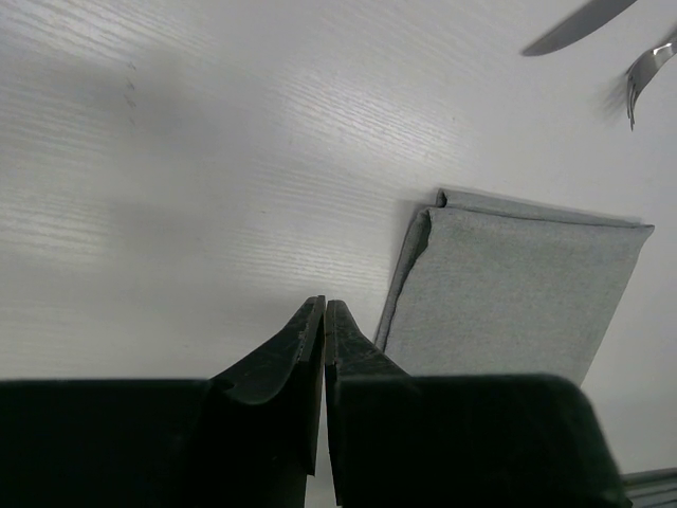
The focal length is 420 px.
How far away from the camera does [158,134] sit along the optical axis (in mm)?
198

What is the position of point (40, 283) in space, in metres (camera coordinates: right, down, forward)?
(-0.149, 0.011, 0.203)

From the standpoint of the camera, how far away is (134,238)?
8.34 inches

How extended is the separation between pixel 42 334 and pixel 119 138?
11.0 cm

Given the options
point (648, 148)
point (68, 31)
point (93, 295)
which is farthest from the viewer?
point (648, 148)

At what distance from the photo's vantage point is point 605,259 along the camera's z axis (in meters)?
0.363

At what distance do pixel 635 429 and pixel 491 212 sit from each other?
1.481ft

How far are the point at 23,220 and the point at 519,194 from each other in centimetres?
30.3

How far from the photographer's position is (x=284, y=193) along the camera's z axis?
234mm

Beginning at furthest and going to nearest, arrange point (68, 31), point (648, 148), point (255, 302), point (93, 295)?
point (648, 148)
point (255, 302)
point (93, 295)
point (68, 31)

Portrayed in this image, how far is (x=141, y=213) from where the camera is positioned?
0.208 meters

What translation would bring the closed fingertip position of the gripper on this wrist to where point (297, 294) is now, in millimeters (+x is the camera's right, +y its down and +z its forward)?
(-22, 6, 113)

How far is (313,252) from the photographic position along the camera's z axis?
0.837 feet

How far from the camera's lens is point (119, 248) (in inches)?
8.30

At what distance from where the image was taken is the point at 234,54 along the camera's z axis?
0.650 feet

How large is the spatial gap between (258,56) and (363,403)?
20.8cm

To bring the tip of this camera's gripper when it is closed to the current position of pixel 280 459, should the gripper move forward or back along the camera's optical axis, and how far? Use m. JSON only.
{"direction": "back", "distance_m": 0.090}

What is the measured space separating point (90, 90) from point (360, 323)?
0.204 meters

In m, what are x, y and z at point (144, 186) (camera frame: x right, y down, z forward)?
(-0.098, -0.036, 0.204)

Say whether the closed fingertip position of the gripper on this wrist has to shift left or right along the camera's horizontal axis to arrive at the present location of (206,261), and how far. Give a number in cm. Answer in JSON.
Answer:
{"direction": "left", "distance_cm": 6.9}

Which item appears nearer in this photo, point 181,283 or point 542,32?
point 181,283

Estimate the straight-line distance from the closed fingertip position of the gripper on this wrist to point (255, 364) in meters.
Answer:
0.065

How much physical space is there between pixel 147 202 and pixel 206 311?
7.1cm

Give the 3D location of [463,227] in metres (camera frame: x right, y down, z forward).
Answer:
(0.082, -0.022, 0.276)

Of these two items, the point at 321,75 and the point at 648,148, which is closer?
the point at 321,75

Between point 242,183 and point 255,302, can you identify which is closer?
point 242,183

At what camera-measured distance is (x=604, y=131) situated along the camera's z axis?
314 mm
